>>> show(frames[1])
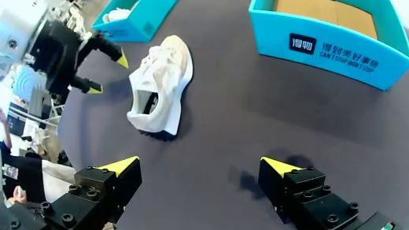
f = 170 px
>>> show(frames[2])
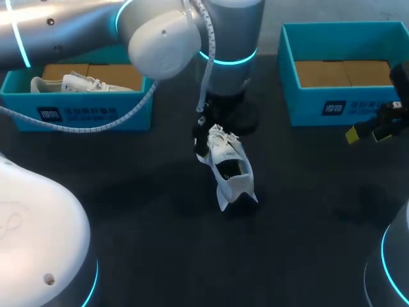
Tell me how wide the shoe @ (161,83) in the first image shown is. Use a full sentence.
Width-wise, the shoe @ (161,83) in the first image shown comes in at 5.6 in.

